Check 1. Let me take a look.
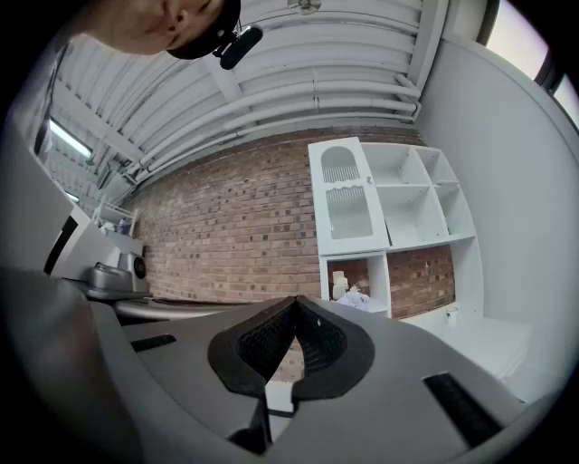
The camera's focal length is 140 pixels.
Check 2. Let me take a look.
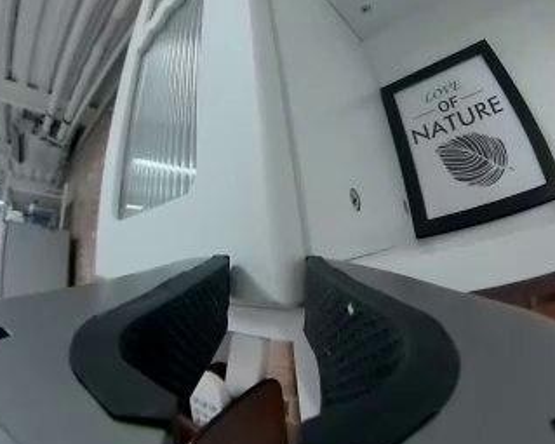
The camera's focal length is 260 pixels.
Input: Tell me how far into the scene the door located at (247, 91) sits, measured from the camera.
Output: 12.0 cm.
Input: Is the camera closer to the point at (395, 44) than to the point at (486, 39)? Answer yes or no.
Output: No.
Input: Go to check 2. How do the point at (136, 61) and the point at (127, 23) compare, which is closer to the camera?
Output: The point at (136, 61).
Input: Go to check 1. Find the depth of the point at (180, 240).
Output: 113.8 cm.
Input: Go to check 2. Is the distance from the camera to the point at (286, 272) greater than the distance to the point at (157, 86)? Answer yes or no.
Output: No.
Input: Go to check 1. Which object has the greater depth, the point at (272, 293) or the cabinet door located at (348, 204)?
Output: The point at (272, 293).
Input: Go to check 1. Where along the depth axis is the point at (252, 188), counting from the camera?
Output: 112.6 cm.
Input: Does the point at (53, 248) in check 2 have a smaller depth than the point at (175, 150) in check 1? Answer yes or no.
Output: No.
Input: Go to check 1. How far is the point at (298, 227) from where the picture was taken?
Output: 95.5 cm.
